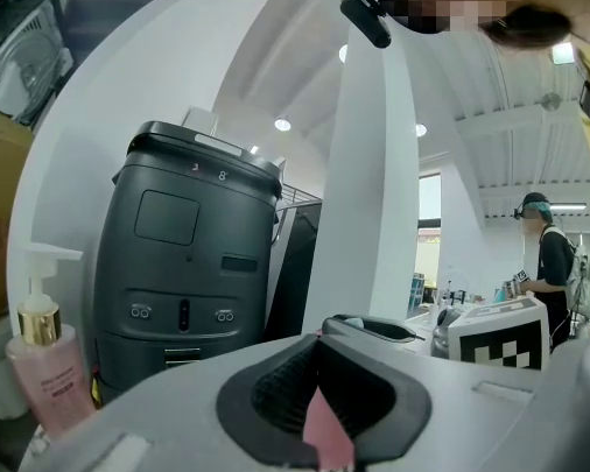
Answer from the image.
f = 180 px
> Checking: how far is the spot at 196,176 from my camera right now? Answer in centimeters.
The spot at 196,176 has a depth from the camera of 44.9 cm.
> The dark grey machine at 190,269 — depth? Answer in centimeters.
In this image, the depth of the dark grey machine at 190,269 is roughly 43.3 cm.
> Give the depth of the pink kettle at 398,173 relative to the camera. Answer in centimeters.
I can't spot any pink kettle.
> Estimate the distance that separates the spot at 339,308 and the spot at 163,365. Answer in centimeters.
The spot at 339,308 and the spot at 163,365 sit about 51.2 cm from each other.
